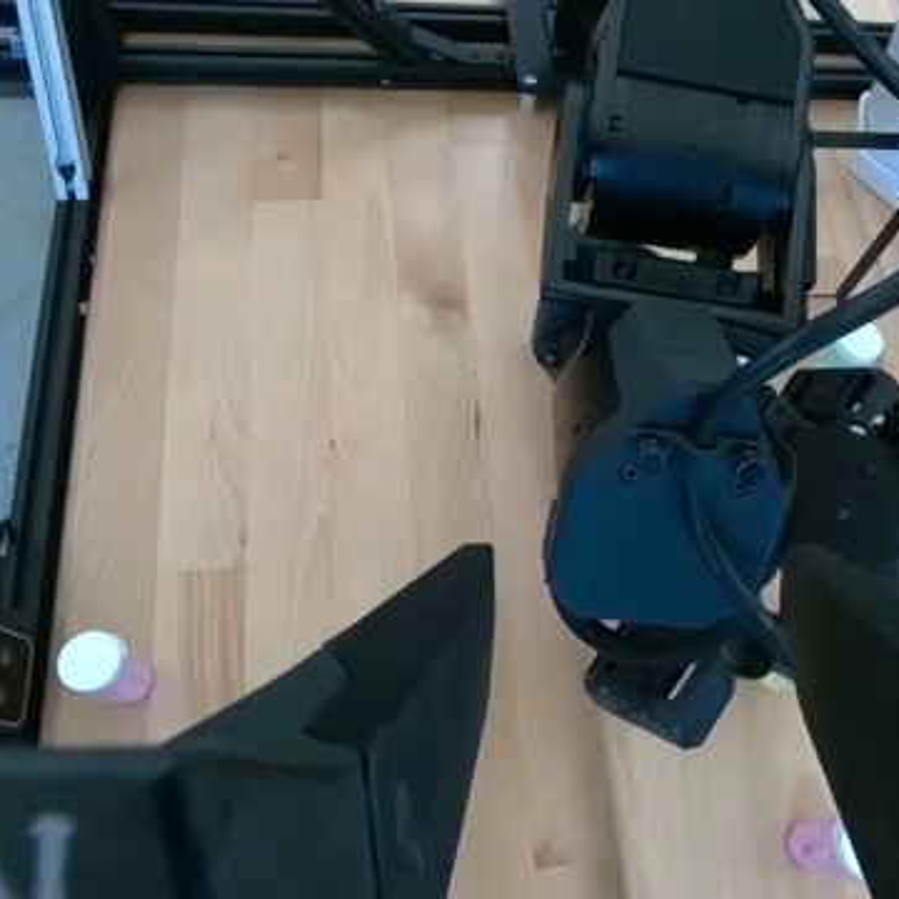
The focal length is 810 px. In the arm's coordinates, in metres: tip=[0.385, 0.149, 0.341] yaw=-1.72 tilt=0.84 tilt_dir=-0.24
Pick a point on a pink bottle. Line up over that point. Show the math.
Pink bottle: at (103, 673)
Spot straight below the gripper: (502, 790)
Error right in the picture ≈ -0.183 m
Error up in the picture ≈ 0.039 m
Picture right, in the arm's axes = (cos(yaw), sin(yaw)) = (cos(-1.72), sin(-1.72)) = (-0.149, -0.989)
Picture up, in the arm's axes = (-sin(yaw), cos(yaw)) = (0.989, -0.149)
Move = error right * picture right + error up * picture up = -0.183 * (-0.149, -0.989) + 0.039 * (0.989, -0.149) = (0.066, 0.175) m
Target = tip + move = (0.385, 0.149) + (0.066, 0.175) = (0.451, 0.324) m
Length of the move = sqrt(0.066^2 + 0.175^2) = 0.187 m
Lined up already (within 0.02 m)? 0.187 >= 0.02, so no
